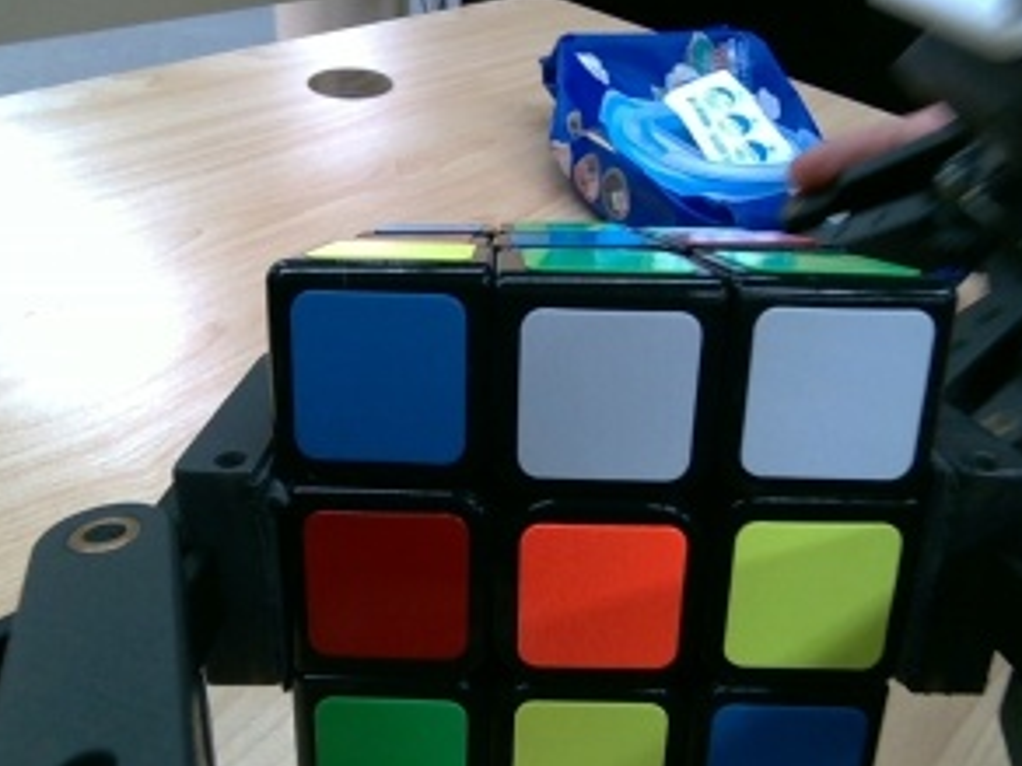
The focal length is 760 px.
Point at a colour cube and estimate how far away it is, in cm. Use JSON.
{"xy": [607, 410], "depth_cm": 6.7}
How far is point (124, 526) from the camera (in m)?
0.072
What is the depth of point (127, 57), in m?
1.467
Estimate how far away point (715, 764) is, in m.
0.074
